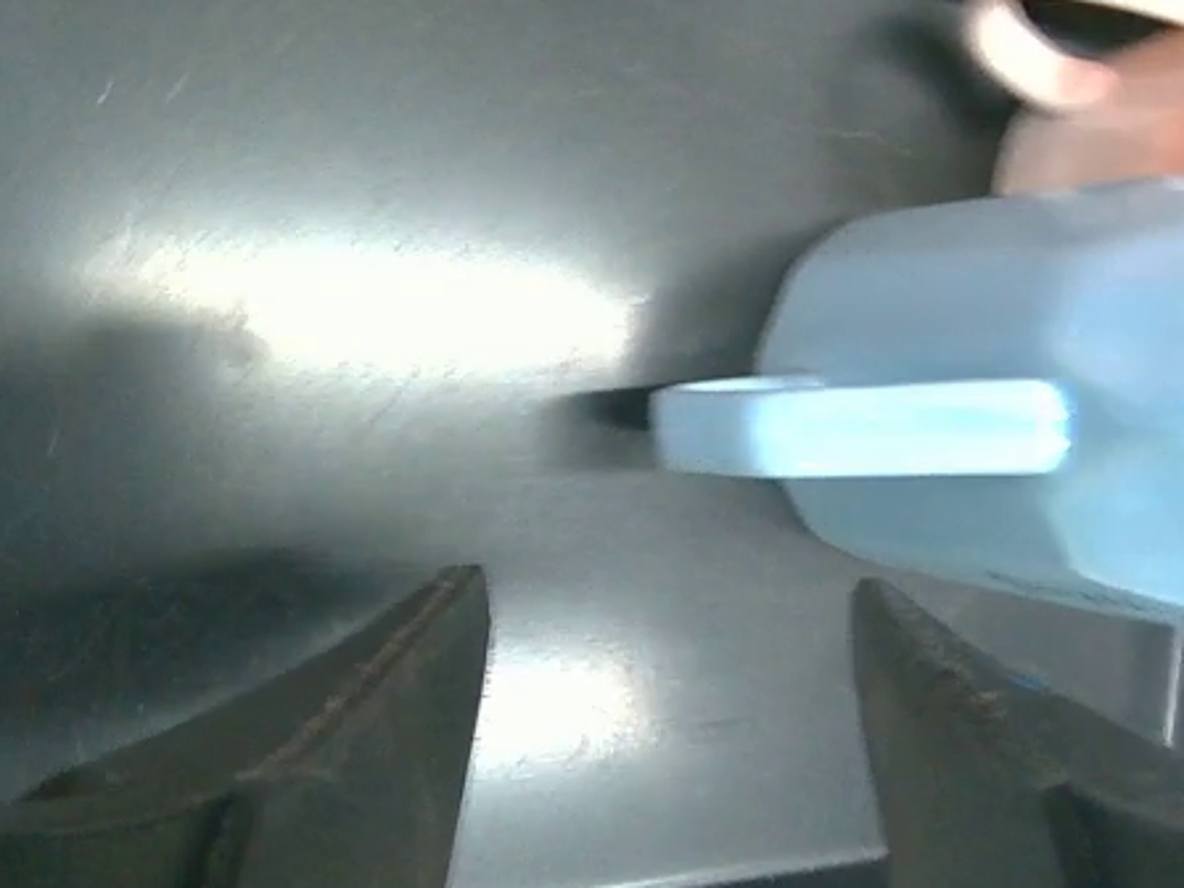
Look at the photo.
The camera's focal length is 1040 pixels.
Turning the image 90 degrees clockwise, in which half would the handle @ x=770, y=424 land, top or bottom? bottom
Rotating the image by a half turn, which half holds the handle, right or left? left
